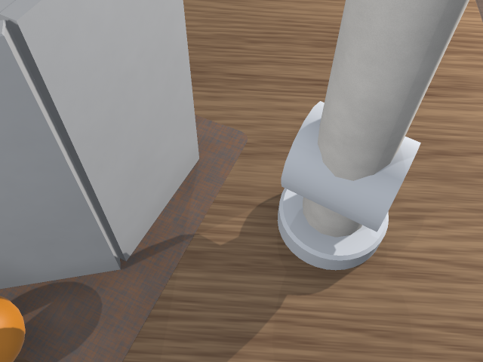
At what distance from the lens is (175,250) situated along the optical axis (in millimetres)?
569

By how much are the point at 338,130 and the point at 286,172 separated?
3.44 inches

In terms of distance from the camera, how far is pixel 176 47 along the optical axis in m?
0.46

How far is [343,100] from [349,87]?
17mm

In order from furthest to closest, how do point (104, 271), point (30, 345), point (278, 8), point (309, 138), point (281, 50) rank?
1. point (278, 8)
2. point (281, 50)
3. point (104, 271)
4. point (30, 345)
5. point (309, 138)

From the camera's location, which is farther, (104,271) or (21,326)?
(104,271)

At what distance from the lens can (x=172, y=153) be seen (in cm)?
55.5

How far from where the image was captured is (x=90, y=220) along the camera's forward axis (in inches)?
17.78

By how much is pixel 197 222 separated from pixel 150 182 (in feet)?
0.29

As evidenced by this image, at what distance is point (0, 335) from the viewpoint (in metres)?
0.45

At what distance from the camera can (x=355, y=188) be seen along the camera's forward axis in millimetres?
444

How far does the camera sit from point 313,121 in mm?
460

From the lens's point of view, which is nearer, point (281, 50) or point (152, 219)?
point (152, 219)

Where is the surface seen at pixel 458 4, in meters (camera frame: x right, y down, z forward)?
(0.127, -0.104, 0.282)

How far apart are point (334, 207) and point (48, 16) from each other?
11.96 inches

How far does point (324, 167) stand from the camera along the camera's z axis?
451 millimetres

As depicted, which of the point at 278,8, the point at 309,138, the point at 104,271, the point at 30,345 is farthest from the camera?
the point at 278,8

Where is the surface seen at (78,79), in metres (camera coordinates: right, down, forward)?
(-0.118, -0.073, 0.348)

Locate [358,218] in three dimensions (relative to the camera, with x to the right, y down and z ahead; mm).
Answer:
(113, 36, 467)

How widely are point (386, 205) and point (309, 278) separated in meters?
0.15

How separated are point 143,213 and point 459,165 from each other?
16.44 inches

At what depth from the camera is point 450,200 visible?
0.61m

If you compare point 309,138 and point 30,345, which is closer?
point 309,138
